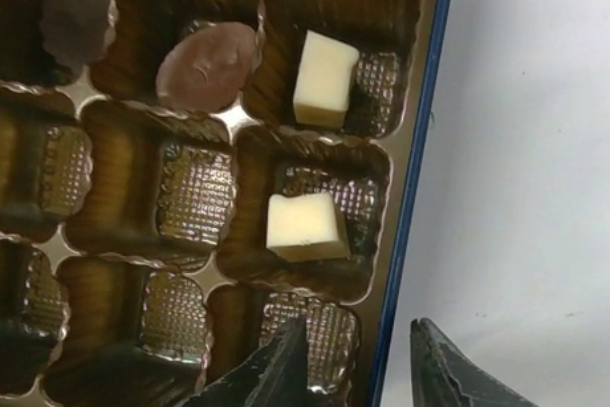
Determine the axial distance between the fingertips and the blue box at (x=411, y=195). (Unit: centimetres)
2.4 centimetres ahead.
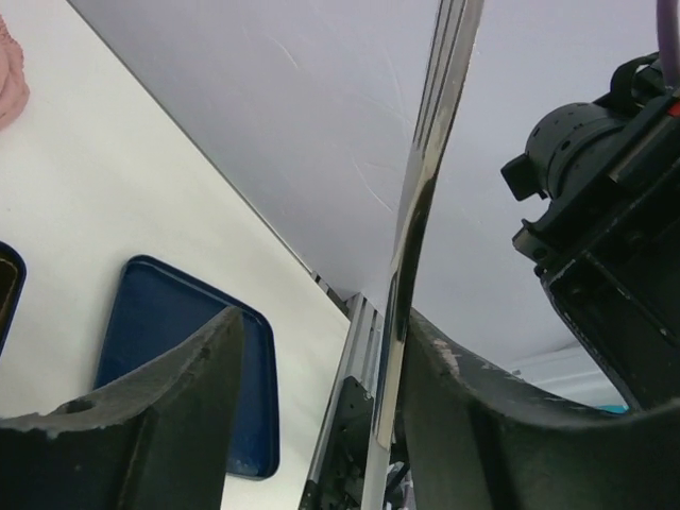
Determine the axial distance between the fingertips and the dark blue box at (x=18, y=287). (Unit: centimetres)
8.6 centimetres ahead.
